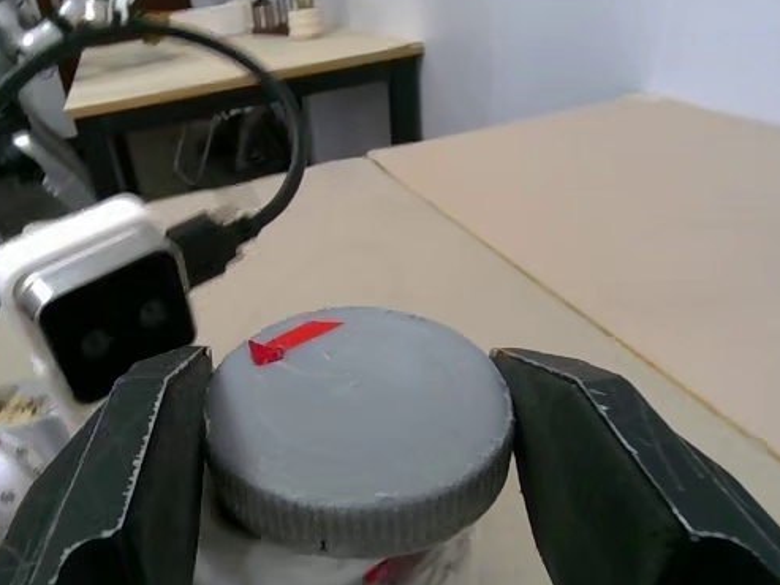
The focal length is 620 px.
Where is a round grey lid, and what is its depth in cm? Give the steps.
Pixel: (363, 441)
Endpoints: (208, 433), (510, 433)
Apparent span = 510 - 208 = 302 px
Actual span: about 4.2 cm
Depth = focal length * actual span / apparent span = 620 * 4.2 / 302 = 8.6 cm
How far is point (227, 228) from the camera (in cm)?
20.0
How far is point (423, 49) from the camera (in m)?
1.230
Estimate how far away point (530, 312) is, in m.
0.412
